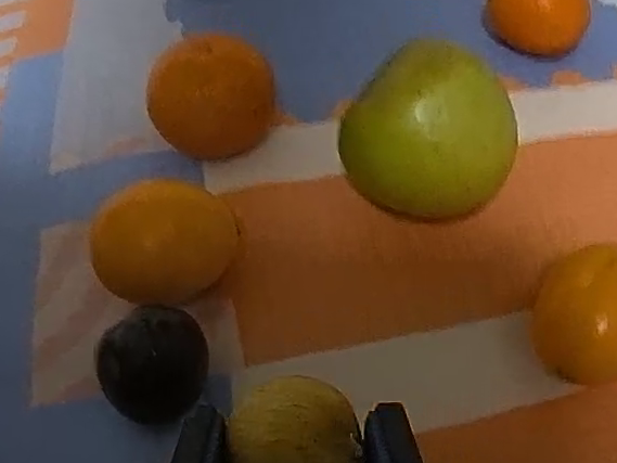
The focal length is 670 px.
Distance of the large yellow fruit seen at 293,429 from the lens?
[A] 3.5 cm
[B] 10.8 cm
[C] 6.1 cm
[B]
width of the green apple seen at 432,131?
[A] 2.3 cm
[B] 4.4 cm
[B]
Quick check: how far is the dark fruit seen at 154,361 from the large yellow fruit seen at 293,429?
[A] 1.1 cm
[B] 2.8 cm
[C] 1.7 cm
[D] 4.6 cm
[D]
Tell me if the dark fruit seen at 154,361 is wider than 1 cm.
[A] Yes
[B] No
[A]
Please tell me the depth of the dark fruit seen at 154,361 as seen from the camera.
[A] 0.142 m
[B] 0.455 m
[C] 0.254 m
[A]
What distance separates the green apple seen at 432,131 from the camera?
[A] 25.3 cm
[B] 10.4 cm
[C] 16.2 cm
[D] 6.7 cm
[C]
